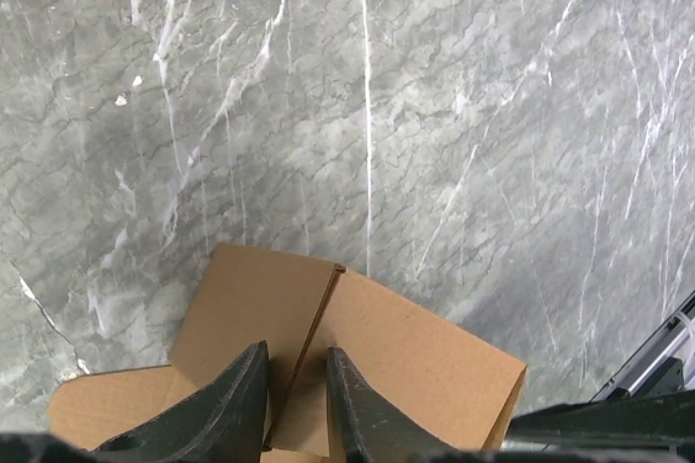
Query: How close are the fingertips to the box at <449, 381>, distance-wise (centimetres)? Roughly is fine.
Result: 7
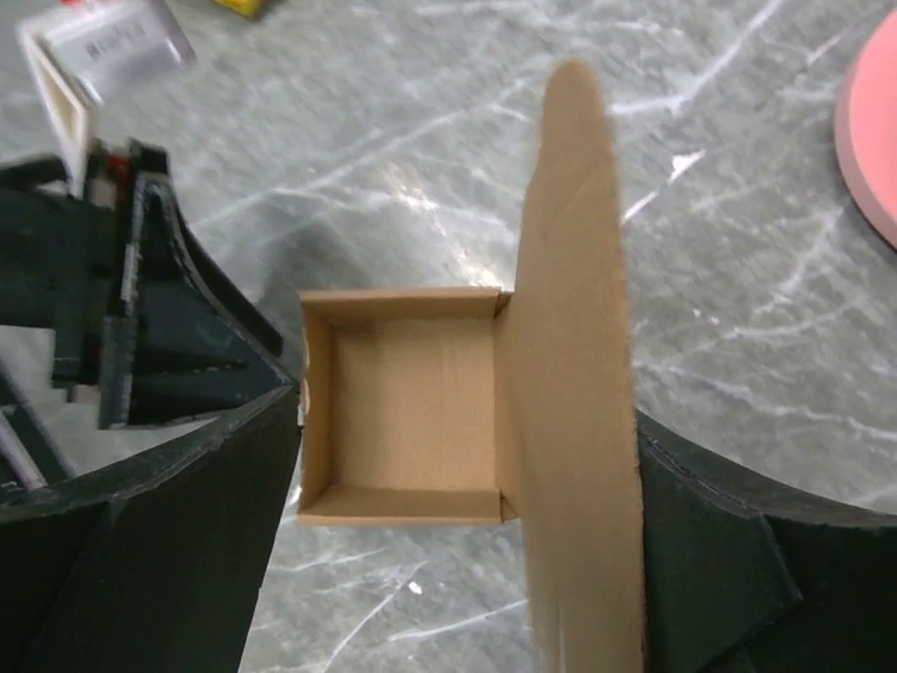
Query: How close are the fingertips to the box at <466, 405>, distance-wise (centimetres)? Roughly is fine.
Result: 18
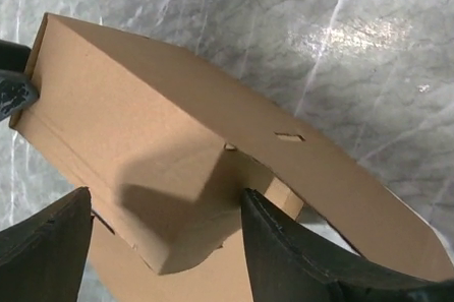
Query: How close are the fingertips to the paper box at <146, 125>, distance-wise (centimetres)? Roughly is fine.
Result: 3
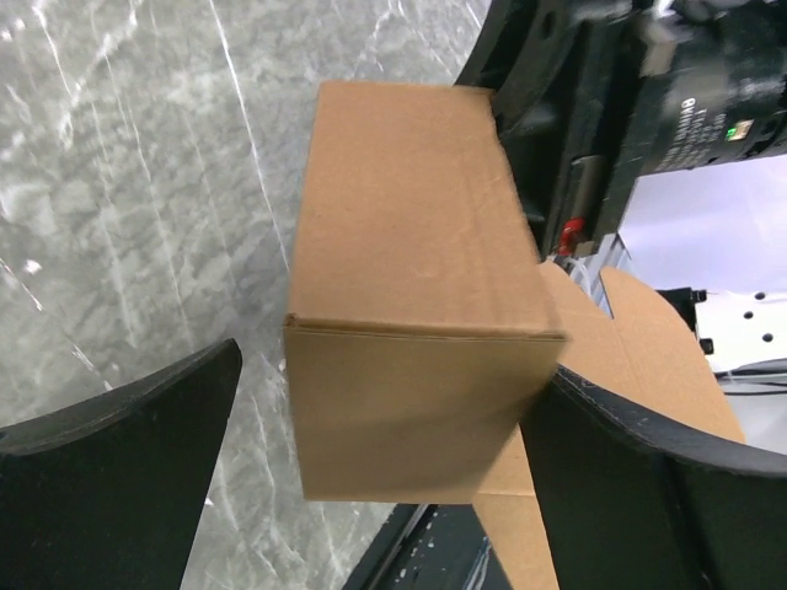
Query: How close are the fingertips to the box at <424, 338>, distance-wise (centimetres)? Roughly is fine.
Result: 5
